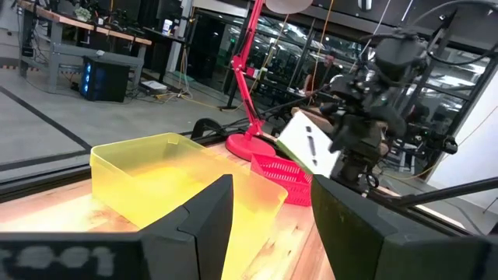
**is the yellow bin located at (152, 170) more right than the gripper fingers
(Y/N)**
N

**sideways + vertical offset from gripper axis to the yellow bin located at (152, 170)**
left 0.186 meters and down 0.144 meters

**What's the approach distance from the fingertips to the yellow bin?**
roughly 0.308 meters

